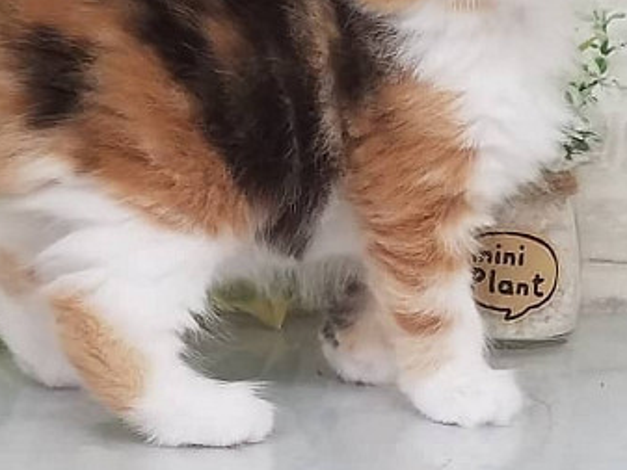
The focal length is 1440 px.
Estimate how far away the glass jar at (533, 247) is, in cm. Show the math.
Endpoints: (548, 173), (548, 343)
True size ≈ 5.1 cm
Apparent size = 343 − 173 = 170 px
Depth = focal length × true size / apparent size = 1440 × 5.1 / 170 = 43.2 cm
